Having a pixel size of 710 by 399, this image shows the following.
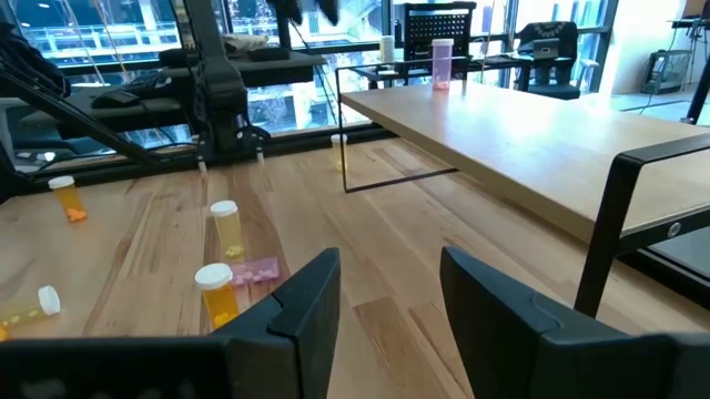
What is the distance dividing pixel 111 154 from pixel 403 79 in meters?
2.07

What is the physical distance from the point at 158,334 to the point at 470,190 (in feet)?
1.39

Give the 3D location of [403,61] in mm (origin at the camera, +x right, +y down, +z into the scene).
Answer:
(275, -920, 2381)

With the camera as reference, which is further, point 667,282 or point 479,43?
point 479,43

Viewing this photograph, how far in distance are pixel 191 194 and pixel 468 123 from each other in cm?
44.9

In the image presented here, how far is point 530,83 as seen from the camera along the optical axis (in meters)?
3.23

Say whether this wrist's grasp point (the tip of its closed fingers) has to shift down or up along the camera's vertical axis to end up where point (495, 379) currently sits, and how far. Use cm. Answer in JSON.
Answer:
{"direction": "down", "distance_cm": 1.8}

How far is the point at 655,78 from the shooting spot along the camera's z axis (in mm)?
3615

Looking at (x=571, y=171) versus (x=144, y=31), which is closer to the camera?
(x=571, y=171)

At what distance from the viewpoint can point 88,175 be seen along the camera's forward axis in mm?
624

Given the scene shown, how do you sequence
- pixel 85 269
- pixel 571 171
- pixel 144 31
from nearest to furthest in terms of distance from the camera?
pixel 571 171 → pixel 85 269 → pixel 144 31

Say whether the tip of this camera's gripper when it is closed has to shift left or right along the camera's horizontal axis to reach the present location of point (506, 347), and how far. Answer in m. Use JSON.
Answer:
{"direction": "right", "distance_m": 0.017}

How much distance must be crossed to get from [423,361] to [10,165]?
0.72m

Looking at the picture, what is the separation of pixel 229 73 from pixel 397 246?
17.93 inches

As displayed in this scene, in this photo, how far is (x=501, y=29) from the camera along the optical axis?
3.47 meters

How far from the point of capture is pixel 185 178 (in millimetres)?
629

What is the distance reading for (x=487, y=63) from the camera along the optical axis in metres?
2.63

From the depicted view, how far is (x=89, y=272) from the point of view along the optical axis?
0.39 meters

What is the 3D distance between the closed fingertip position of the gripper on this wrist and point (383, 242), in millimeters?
312

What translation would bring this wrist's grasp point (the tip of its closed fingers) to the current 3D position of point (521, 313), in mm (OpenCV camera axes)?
(19, 2, -44)

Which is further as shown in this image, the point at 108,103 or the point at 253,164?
the point at 108,103

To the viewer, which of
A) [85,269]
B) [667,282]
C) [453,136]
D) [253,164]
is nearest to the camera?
[453,136]

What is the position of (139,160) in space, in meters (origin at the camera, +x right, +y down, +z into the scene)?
(-0.398, -0.071, 0.638)

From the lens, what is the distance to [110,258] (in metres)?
0.41

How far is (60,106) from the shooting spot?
57.4 cm

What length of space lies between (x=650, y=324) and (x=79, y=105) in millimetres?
1220

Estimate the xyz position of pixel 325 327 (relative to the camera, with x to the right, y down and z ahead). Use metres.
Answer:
(-0.008, 0.029, 0.080)
